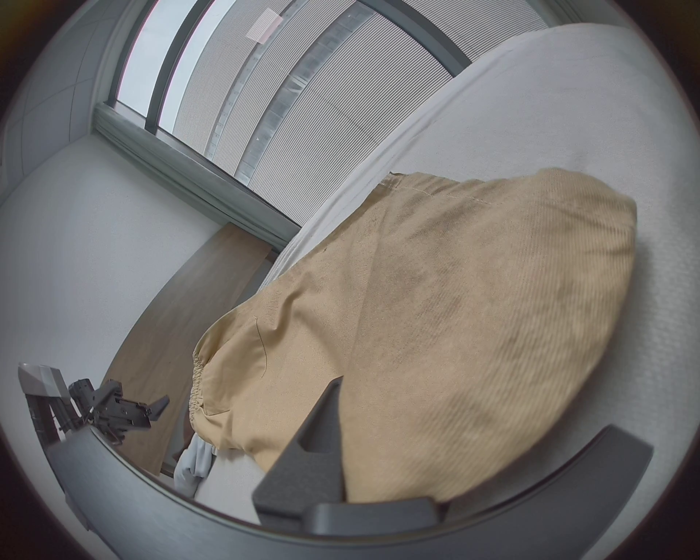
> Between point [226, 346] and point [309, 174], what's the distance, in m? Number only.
1.08
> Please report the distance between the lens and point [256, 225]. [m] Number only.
1.21
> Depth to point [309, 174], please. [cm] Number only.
105
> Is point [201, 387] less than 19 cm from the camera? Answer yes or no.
no
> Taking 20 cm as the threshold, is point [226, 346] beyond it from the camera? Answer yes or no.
yes
